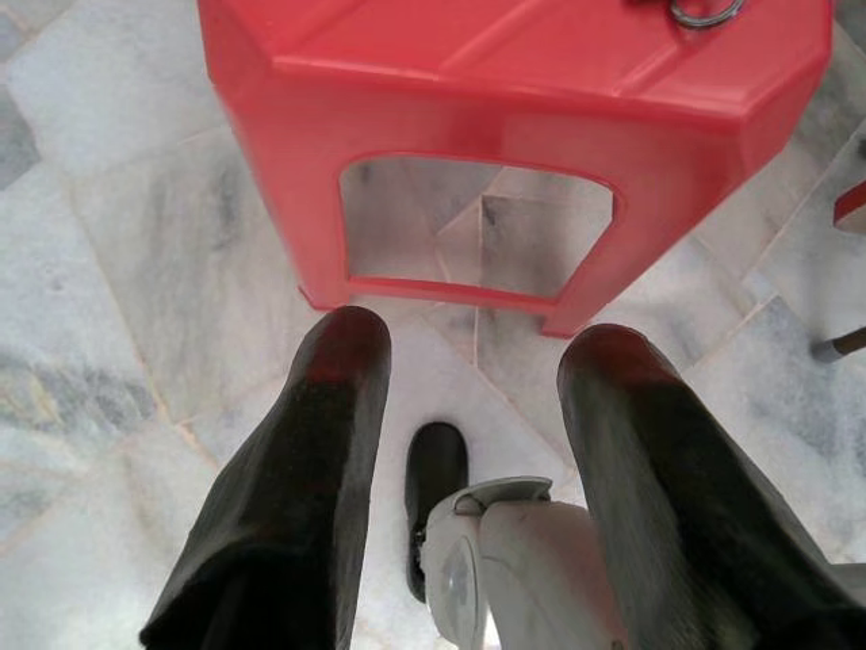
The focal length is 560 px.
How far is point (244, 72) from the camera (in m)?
0.226
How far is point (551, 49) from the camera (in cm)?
22.6
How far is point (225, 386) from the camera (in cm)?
64.2
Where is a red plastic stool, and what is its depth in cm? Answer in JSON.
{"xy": [612, 95], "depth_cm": 22.6}
